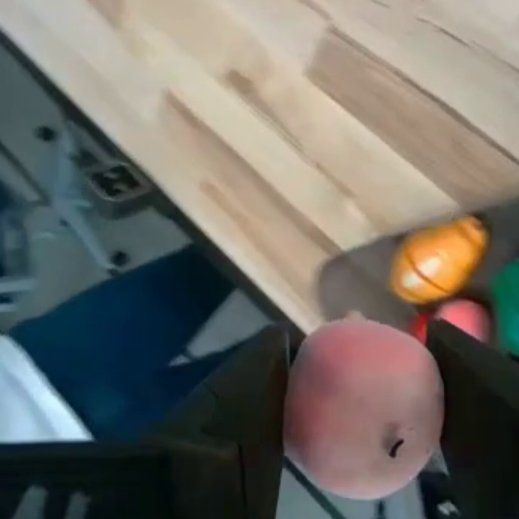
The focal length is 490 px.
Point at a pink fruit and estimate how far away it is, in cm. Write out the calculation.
Position in the image: (365, 390)
Endpoints: (347, 497), (380, 324)
Size in pixels = √((380 - 347)² + (497 - 324)²) = 176 px
Real size ≈ 3.2 cm
Distance from the camera = focal length · real size / size in pixels = 490 · 3.2 / 176 = 8.9 cm
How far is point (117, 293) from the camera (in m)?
0.594
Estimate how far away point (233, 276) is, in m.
0.456
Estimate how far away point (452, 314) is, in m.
0.308
